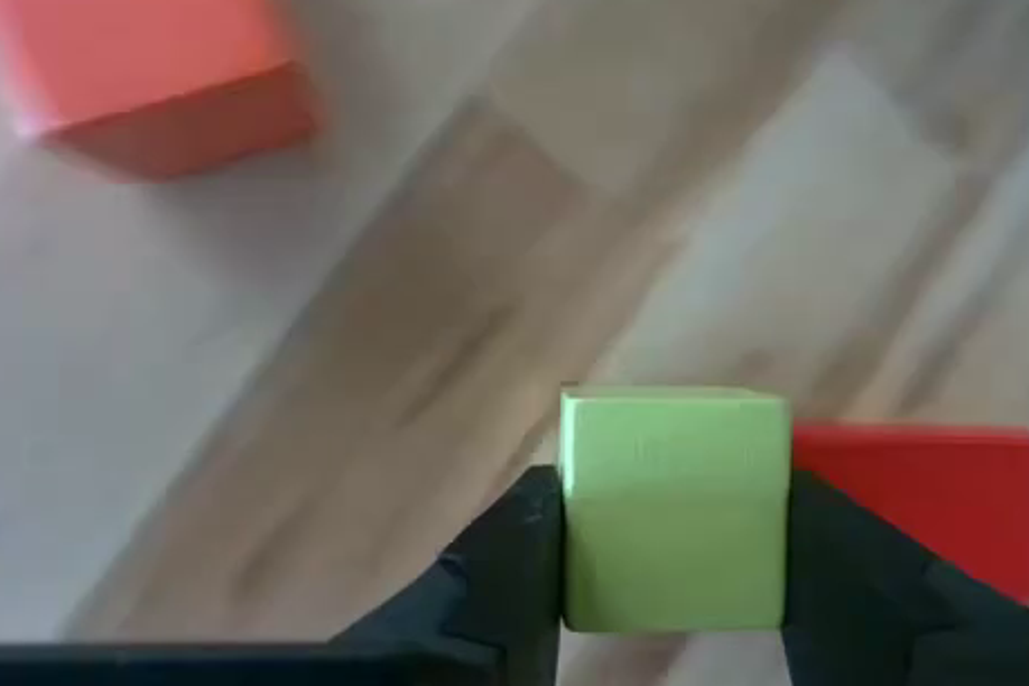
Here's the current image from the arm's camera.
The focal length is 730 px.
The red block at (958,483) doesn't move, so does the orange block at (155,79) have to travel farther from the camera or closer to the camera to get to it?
Farther

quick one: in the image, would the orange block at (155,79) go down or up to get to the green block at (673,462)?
Down

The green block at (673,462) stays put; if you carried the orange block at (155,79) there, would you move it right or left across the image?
Right

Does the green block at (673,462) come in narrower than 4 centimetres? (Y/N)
Y

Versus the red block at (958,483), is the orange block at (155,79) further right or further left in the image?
Left

